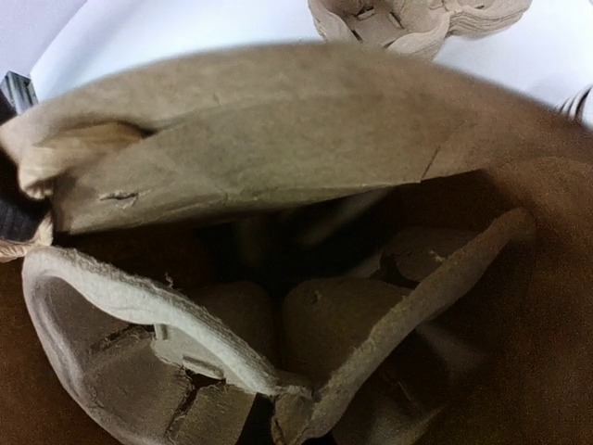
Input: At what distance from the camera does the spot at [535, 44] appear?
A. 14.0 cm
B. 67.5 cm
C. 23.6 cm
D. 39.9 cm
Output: C. 23.6 cm
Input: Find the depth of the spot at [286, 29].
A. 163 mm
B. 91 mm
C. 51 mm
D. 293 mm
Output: D. 293 mm
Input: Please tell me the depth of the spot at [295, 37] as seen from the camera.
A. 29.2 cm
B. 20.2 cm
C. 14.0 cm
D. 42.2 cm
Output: A. 29.2 cm
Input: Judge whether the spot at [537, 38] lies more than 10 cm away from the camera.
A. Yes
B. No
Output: A. Yes
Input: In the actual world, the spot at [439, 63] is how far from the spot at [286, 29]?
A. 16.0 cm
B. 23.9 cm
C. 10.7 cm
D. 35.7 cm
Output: A. 16.0 cm
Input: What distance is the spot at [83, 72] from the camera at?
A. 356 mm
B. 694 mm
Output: A. 356 mm
